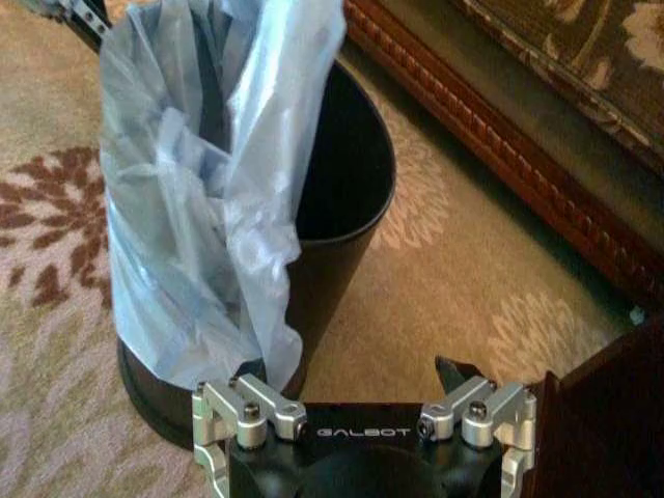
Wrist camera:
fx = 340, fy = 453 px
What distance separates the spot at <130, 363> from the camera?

about 34.9 cm

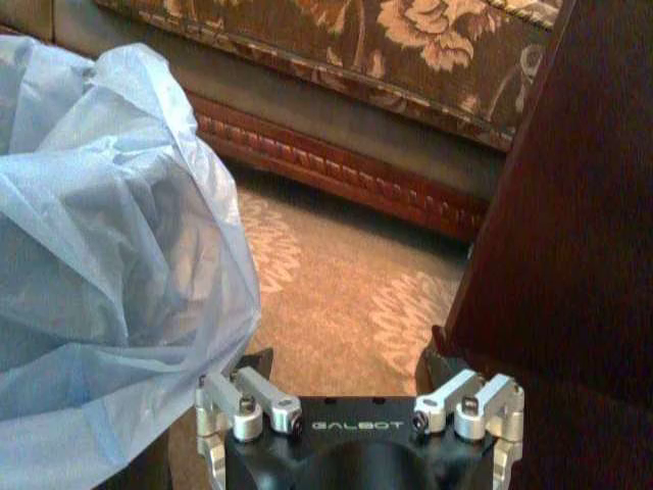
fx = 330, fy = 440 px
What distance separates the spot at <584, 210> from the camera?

about 40.4 cm

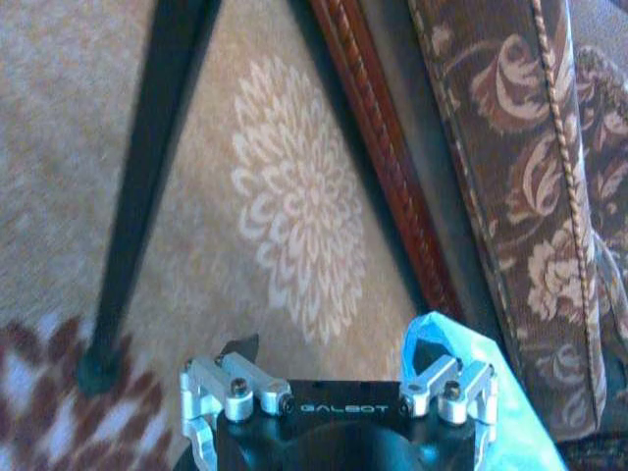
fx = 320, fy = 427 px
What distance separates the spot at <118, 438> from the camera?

about 29.5 cm

